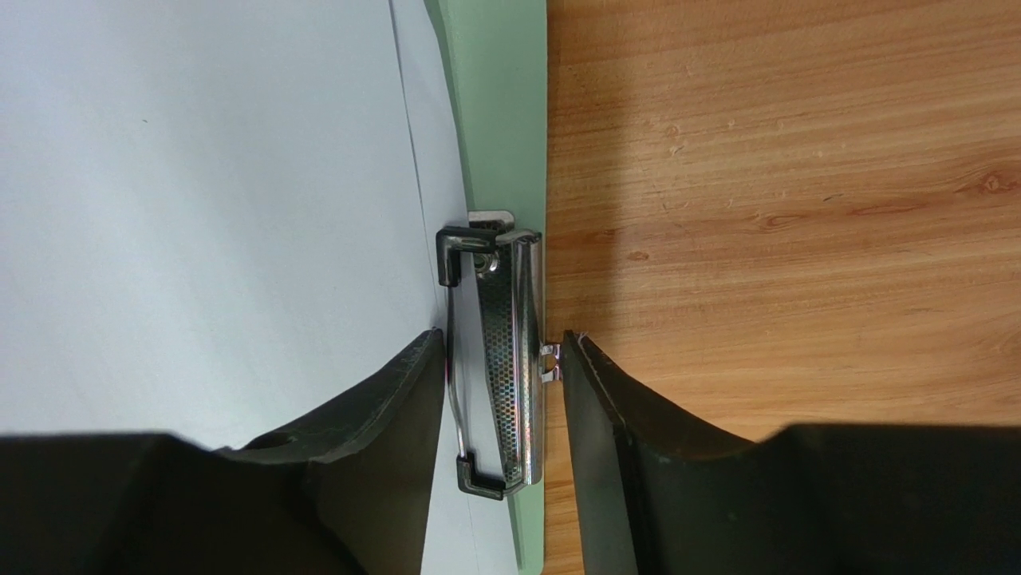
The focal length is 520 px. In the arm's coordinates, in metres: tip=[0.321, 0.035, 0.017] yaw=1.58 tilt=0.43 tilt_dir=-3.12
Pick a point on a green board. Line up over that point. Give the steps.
Green board: at (490, 30)
Where the gripper would land: (501, 345)
Offset right in the picture: about 0.000 m
Offset up in the picture: about 0.082 m
Picture right, in the arm's axes = (cos(yaw), sin(yaw)) = (cos(1.58), sin(1.58)) = (-0.009, 1.000)
Picture up, in the arm's axes = (-sin(yaw), cos(yaw)) = (-1.000, -0.009)
Move = offset right * picture right + offset up * picture up = 0.000 * (-0.009, 1.000) + 0.082 * (-1.000, -0.009) = (-0.082, -0.001) m
New position = tip + move = (0.321, 0.035) + (-0.082, -0.001) = (0.239, 0.034) m
Length of the move = sqrt((-0.082)^2 + (-0.001)^2) = 0.082 m
Lined up to begin with (within 0.02 m)? 0.082 >= 0.02, so no
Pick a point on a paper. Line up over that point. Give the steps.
Paper: at (228, 206)
Where the gripper would land: (501, 345)
Offset right in the picture: about -0.071 m
Offset up in the picture: about 0.042 m
Picture right, in the arm's axes = (cos(yaw), sin(yaw)) = (cos(1.58), sin(1.58)) = (-0.009, 1.000)
Picture up, in the arm's axes = (-sin(yaw), cos(yaw)) = (-1.000, -0.009)
Move = offset right * picture right + offset up * picture up = -0.071 * (-0.009, 1.000) + 0.042 * (-1.000, -0.009) = (-0.041, -0.071) m
New position = tip + move = (0.321, 0.035) + (-0.041, -0.071) = (0.280, -0.036) m
Length of the move = sqrt((-0.041)^2 + (-0.071)^2) = 0.082 m
Lined up to begin with (within 0.02 m)? 0.082 >= 0.02, so no
